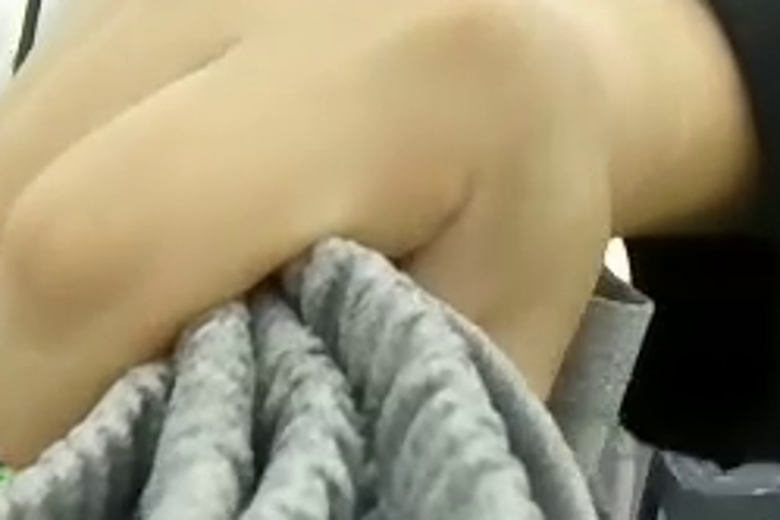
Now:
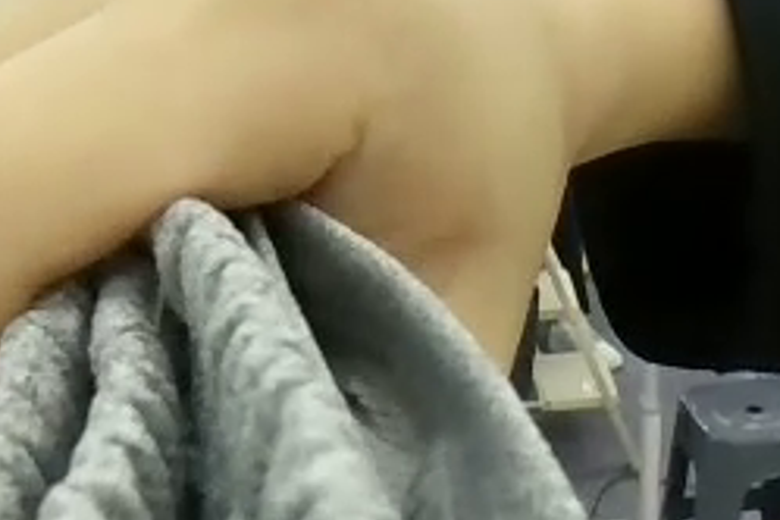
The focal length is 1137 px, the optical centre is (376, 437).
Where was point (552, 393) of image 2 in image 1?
hidden
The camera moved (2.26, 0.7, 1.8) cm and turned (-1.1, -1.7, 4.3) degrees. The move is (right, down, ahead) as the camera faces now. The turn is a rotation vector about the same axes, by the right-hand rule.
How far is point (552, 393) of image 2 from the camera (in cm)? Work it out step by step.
Same point in image 1: hidden, so can't triangulate
Depth by eye: about 279.8 cm
